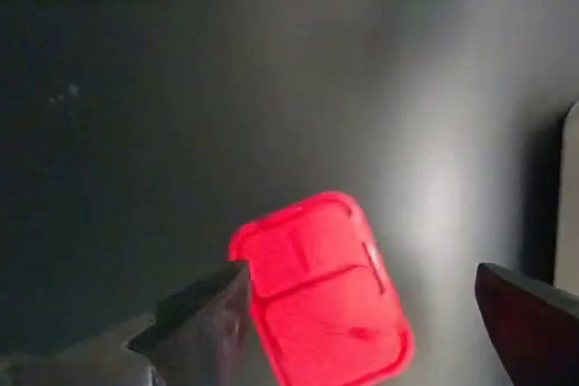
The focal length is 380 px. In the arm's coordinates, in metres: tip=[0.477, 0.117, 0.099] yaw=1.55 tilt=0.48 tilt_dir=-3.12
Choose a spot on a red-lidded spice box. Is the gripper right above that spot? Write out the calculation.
Red-lidded spice box: pixel (319, 296)
Where the gripper would land: (362, 274)
Error right in the picture ~ -0.013 m
Error up in the picture ~ -0.007 m
Picture right, in the arm's axes = (cos(yaw), sin(yaw)) = (cos(1.55), sin(1.55)) = (0.021, 1.000)
Picture up, in the arm's axes = (-sin(yaw), cos(yaw)) = (-1.000, 0.021)
Move = error right * picture right + error up * picture up = -0.013 * (0.021, 1.000) + (-0.007) * (-1.000, 0.021) = (0.007, -0.013) m
Target = tip + move = (0.477, 0.117) + (0.007, -0.013) = (0.484, 0.104) m
Length of the move = sqrt(0.007**2 + (-0.013)**2) = 0.015 m
Lined up (within 0.02 m)? 0.015 < 0.02, so yes
